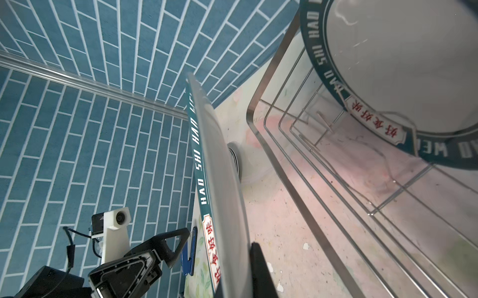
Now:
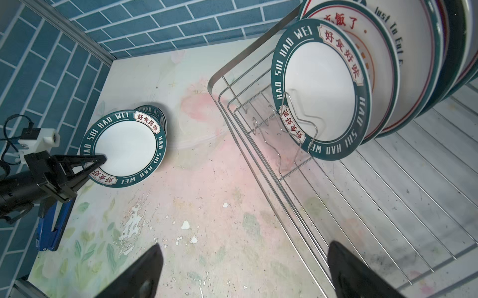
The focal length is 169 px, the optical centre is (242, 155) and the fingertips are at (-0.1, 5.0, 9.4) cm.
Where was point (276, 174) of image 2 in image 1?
[367, 203]
